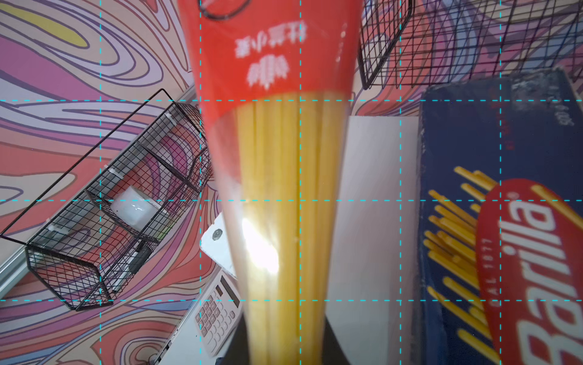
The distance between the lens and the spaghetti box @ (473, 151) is 11.3 centimetres.
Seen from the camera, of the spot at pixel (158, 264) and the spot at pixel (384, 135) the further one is the spot at pixel (158, 264).
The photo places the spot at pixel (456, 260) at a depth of 9.0 centimetres.
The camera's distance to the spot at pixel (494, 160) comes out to 10.4 centimetres.
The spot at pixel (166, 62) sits 46.7 centimetres from the camera.
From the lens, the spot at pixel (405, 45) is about 32.4 centimetres away.
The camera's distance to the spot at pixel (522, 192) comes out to 9.0 centimetres.
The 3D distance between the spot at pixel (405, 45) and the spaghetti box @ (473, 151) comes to 29.7 centimetres.
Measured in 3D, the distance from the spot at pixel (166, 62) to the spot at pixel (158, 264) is 47.7 centimetres.
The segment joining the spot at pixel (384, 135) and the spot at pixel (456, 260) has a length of 13.1 centimetres.
